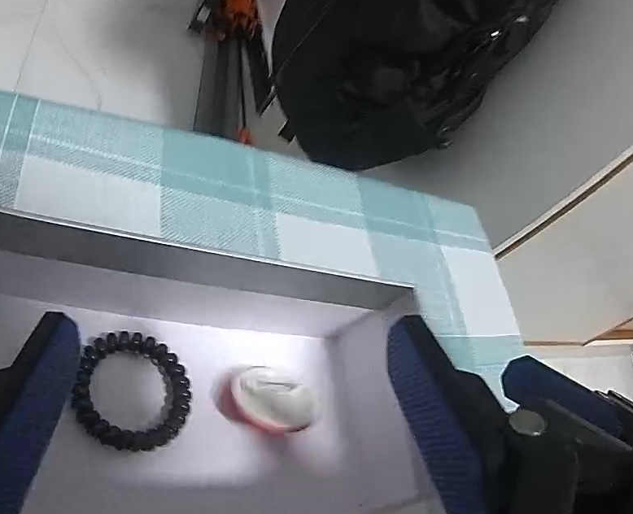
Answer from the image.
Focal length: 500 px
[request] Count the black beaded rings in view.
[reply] Just one
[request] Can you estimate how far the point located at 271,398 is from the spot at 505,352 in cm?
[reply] 21.0cm
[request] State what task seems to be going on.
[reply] The gripper seems to be picking up or placing small items in an open box.
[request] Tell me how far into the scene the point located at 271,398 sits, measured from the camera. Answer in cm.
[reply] 22.0cm
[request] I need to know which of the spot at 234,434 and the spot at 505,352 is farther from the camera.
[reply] the spot at 505,352
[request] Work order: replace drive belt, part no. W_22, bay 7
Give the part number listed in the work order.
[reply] The part number is W_22.
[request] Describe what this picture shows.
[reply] A gripper with dark blue pads is held over an open, light-coloured box containing a black beaded ring and a blurry white and red object, on a table with a teal and white checked cloth.
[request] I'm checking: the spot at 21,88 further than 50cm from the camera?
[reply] yep
